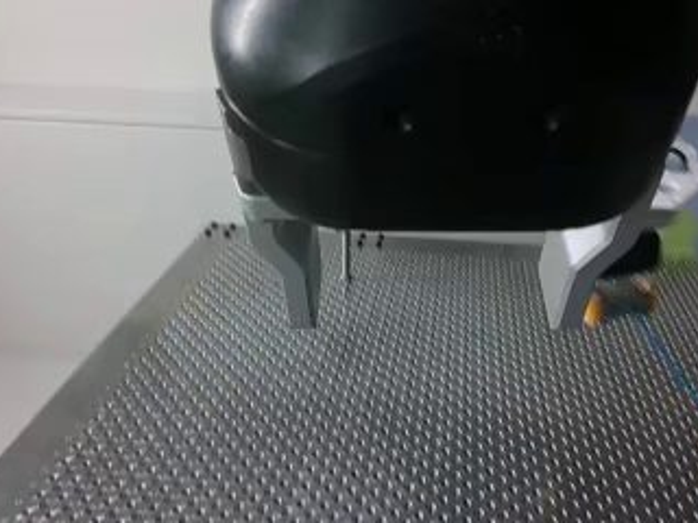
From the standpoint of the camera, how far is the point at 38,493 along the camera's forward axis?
57.4 centimetres

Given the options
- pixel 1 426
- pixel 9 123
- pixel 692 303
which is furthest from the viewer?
pixel 1 426

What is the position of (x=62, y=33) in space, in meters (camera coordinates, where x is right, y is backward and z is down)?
(-0.686, -1.654, -0.546)

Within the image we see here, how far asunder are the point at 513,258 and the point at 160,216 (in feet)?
3.188

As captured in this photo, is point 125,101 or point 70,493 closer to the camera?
point 70,493

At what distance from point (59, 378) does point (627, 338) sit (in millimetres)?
1589

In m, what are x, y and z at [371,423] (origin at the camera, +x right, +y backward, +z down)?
(0.023, -0.650, 0.161)

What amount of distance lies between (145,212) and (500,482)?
4.187ft

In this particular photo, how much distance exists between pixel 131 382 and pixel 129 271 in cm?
108.3

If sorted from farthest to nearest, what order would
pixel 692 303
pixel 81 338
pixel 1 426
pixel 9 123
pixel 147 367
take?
pixel 81 338 > pixel 1 426 > pixel 9 123 > pixel 692 303 > pixel 147 367

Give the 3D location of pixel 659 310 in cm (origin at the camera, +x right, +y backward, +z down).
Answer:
(40.4, -84.2, 6.4)

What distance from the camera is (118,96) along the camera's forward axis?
167.4cm

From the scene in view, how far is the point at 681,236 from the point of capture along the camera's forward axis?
1.068 m

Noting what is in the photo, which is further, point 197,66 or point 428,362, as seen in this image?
point 197,66

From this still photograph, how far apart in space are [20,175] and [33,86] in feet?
0.835

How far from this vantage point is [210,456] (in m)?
0.611

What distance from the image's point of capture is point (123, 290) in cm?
177.5

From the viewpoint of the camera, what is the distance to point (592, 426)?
25.34 inches

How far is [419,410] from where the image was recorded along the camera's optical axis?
66.5 centimetres

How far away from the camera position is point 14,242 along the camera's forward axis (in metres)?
1.750

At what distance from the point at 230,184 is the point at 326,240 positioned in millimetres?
613

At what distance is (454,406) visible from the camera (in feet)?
2.205

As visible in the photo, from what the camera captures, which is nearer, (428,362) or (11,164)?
(428,362)
